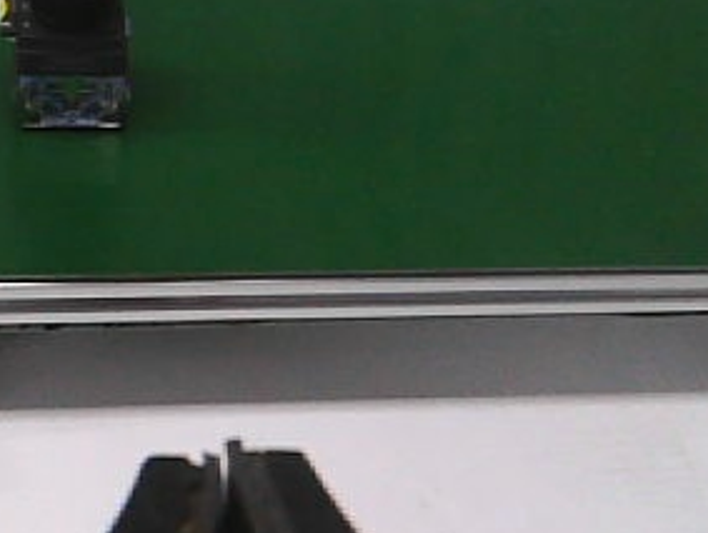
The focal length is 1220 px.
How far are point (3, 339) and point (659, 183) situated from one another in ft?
0.73

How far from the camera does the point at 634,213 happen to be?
1.305 ft

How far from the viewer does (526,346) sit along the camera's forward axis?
449 mm

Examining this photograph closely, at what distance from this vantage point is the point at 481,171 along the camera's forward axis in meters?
0.40

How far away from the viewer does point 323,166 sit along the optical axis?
388 mm

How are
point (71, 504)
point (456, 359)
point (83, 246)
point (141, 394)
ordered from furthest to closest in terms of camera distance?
point (456, 359) > point (141, 394) > point (71, 504) > point (83, 246)

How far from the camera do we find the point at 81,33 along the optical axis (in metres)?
0.35

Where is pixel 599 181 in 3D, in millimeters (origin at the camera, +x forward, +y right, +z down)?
(404, 78, -27)

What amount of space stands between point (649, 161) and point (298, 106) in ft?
0.38

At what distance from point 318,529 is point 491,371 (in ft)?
1.12

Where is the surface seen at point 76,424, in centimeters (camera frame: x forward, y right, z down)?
(39.7, -9.1, 5.2)

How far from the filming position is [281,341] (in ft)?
1.42

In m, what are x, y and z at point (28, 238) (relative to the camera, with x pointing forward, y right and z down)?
(0.350, -0.095, -0.008)

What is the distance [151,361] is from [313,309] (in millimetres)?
76

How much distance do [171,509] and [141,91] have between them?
0.30m

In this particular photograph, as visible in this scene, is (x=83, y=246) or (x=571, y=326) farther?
(x=571, y=326)

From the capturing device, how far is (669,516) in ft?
1.37

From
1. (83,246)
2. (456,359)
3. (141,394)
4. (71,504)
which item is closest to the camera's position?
(83,246)

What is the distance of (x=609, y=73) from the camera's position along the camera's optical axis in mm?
436

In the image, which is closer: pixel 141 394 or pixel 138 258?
pixel 138 258

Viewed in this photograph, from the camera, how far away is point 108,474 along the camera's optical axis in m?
0.39

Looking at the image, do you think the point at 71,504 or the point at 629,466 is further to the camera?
the point at 629,466

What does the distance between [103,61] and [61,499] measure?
0.14 meters
